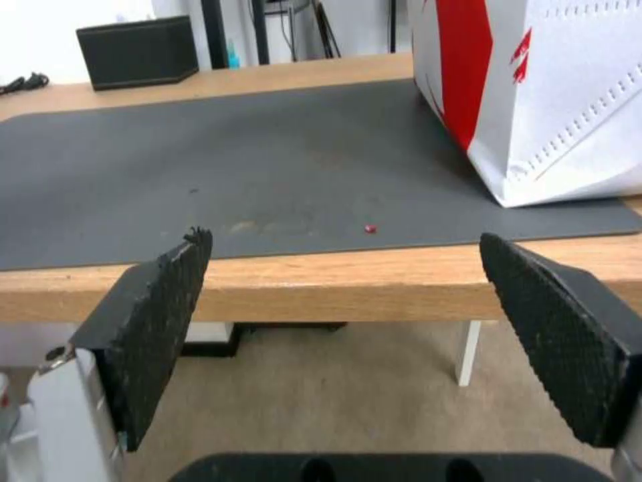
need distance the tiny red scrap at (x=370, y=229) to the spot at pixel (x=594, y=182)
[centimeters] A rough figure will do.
16
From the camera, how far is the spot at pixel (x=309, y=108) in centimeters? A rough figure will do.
48
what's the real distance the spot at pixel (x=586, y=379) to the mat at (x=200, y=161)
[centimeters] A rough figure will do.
36
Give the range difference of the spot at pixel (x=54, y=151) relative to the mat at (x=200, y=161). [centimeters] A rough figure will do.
7
